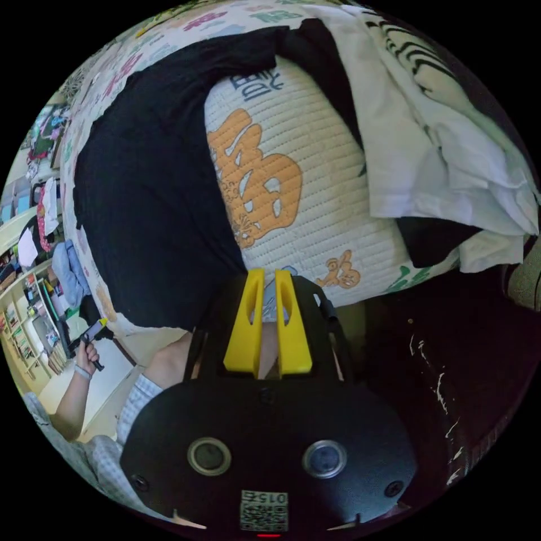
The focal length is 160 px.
Say whether pixel (285, 363) sits closer to the lens than pixel (278, 238) does.
yes

What is the distance between the camera and pixel (303, 204)? I need it in centimeters. A rough figure will do. Reply in plain English.
Looking through the camera, pixel (303, 204) is about 14 centimeters away.

Please report the distance between the lens and pixel (306, 229). I need it in centimeters. A rough figure will do. Reply in plain English.
The camera is separated from pixel (306, 229) by 15 centimeters.

Pixel (306, 229) to pixel (395, 200), how far? I need it in centimeters. A rough figure will do. Reply in plain English.
The vector from pixel (306, 229) to pixel (395, 200) has a length of 9 centimeters.

Find the distance between pixel (389, 211) and pixel (303, 204). I need it in centimeters. A rough figure will do. Reply in plain English.
From pixel (389, 211) to pixel (303, 204) it is 8 centimeters.

Give me the depth of pixel (389, 211). I need it in centimeters. A rough figure will do. Reply in plain English.
As far as I can tell, pixel (389, 211) is 10 centimeters from the camera.

Okay, pixel (395, 200) versus pixel (300, 394): which one's closer to the camera? Reply in plain English.
Of pixel (395, 200) and pixel (300, 394), nearest the camera position is pixel (300, 394).

